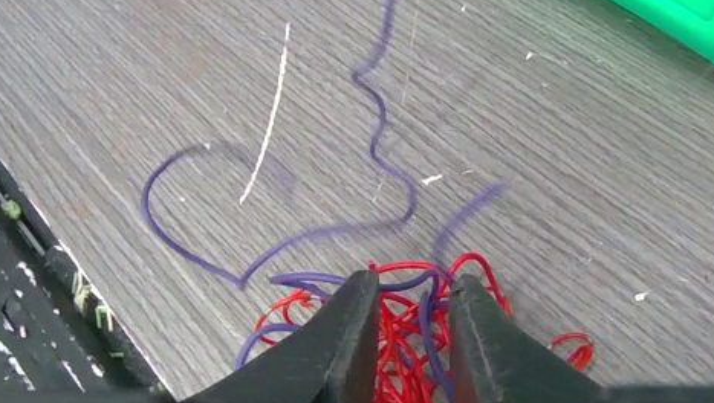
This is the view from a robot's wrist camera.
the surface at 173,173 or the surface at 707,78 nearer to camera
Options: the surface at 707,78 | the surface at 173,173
the surface at 707,78
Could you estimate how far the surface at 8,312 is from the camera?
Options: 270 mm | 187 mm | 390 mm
270 mm
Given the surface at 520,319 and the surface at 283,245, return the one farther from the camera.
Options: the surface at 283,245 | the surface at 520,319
the surface at 283,245
